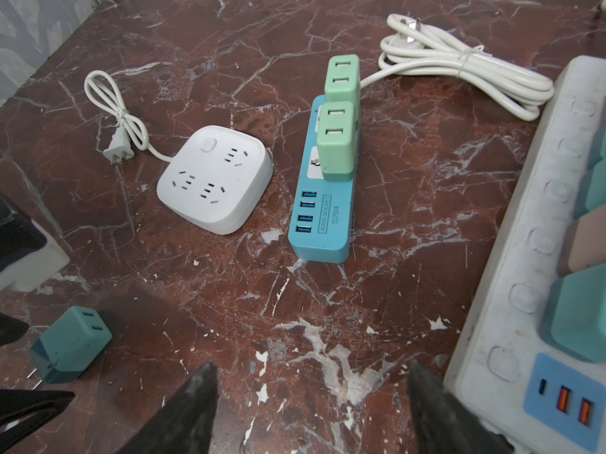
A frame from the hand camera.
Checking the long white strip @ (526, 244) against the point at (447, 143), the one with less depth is the long white strip @ (526, 244).
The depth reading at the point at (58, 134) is 0.38 m.
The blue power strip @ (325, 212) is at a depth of 0.21 m.
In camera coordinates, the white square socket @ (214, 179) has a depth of 0.25 m.
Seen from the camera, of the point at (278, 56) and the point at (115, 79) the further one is the point at (115, 79).
